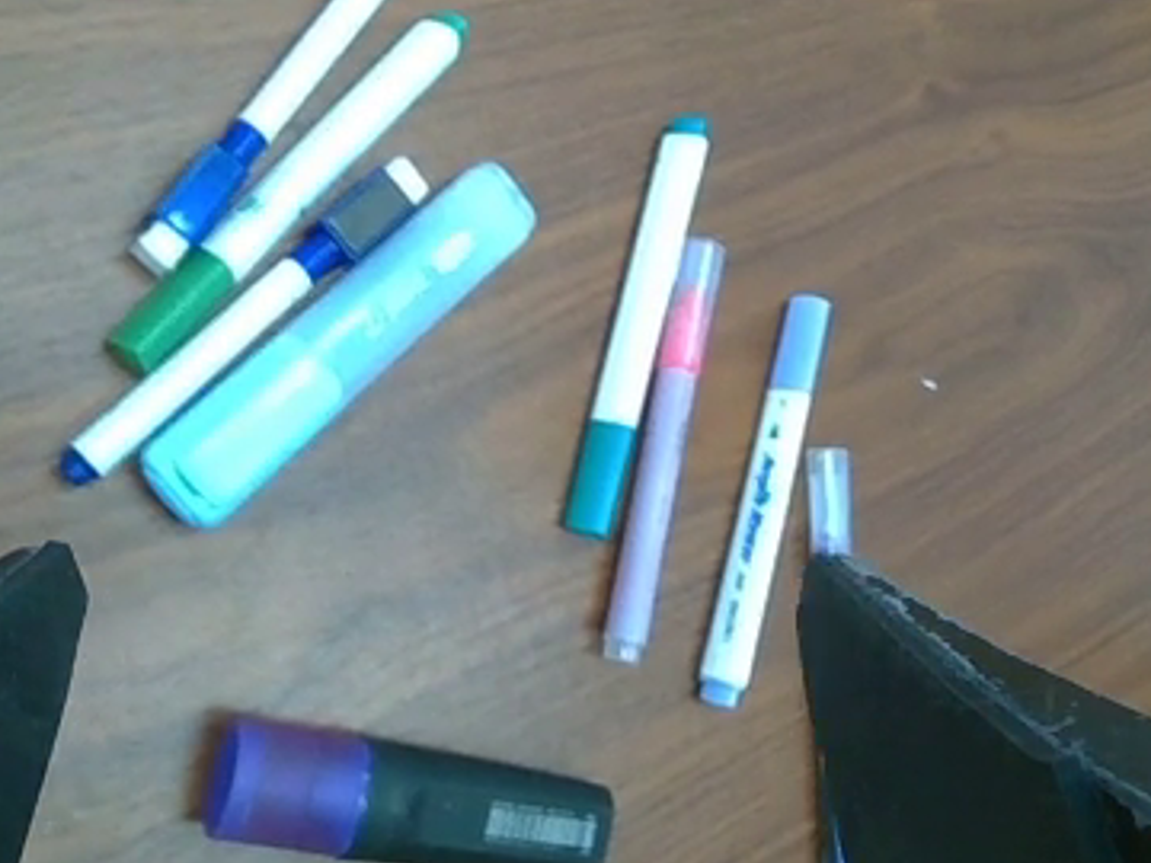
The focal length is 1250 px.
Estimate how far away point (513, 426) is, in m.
0.329
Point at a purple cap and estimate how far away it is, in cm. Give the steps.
Position in the image: (286, 784)
Edge pixels: (212, 774), (367, 798)
Size in the image = √((367 − 212)² + (798 − 774)²) = 157 px
Physical size ≈ 3.5 cm
Depth = focal length × physical size / size in the image = 1250 × 3.5 / 157 = 27.9 cm
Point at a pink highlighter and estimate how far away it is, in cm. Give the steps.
Position in the image: (628, 624)
Edge pixels: (621, 659), (703, 242)
Size in the image = √((703 − 621)² + (659 − 242)²) = 425 px
Physical size ≈ 11.8 cm
Depth = focal length × physical size / size in the image = 1250 × 11.8 / 425 = 34.7 cm
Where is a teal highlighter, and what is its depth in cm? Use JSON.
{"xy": [222, 449], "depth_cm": 27.4}
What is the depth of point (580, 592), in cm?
33.5
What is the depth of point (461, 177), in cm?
31.8
